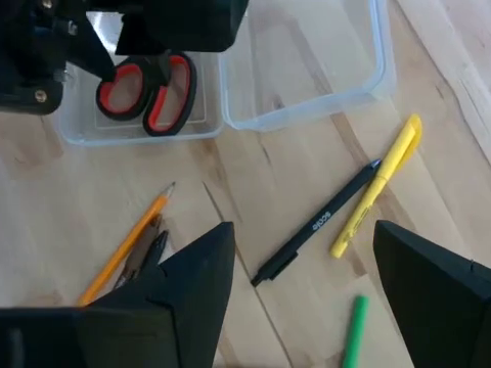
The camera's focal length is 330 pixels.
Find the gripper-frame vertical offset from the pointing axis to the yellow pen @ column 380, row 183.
Down: 1.6 inches.
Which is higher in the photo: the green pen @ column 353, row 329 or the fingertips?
The fingertips.
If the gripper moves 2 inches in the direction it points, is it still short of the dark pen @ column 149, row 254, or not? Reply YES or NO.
YES.
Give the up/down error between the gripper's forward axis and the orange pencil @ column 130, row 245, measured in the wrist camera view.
Down: 3.1 inches.
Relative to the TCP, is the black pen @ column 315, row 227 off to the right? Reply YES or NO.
YES.
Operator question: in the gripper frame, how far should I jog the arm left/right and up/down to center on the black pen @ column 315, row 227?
Right: 0.7 inches, then down: 2.8 inches.
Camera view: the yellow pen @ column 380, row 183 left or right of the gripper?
Right.
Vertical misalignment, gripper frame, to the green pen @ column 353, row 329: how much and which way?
Down: 5.7 inches.
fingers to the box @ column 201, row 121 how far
Around 7.6 inches.
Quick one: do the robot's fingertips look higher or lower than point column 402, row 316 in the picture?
Higher.
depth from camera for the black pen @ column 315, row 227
Around 10.5 inches.
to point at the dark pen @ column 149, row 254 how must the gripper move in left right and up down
Left: 4.4 inches, then down: 3.3 inches.
